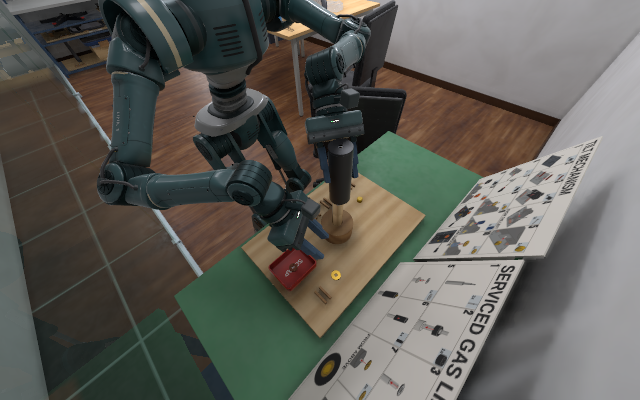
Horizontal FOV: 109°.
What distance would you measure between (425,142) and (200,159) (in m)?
2.057

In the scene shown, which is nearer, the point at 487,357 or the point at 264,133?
the point at 487,357

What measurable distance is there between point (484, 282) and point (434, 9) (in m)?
3.011

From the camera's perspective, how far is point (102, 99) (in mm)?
2813

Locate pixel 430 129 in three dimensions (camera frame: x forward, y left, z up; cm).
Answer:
(226.2, -107.5, 68.6)

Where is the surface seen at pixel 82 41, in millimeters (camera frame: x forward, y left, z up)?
(3201, 3269, 2181)

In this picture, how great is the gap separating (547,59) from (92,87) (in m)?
5.019

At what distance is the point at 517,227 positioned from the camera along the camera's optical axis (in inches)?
18.28

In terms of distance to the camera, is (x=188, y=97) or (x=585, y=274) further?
(x=188, y=97)

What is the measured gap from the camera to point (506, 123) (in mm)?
2284

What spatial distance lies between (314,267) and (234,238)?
1.137 metres

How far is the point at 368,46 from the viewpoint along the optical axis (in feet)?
4.873

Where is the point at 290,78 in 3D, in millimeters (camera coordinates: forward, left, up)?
(3000, 381, 1567)

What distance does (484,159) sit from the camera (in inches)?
78.19

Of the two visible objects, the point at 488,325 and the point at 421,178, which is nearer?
the point at 488,325

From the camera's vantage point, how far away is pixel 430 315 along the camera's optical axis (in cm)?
39.8

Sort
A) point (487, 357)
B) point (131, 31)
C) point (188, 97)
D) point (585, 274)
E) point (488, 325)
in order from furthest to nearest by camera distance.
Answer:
point (188, 97) > point (487, 357) > point (131, 31) > point (585, 274) > point (488, 325)

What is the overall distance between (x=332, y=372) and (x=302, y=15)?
908 millimetres

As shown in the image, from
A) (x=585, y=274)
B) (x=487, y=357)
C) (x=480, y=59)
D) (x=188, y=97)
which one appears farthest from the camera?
(x=188, y=97)

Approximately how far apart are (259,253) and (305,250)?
0.235 metres

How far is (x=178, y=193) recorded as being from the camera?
1.348ft

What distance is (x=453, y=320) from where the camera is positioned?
35.7cm

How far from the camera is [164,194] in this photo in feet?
1.381
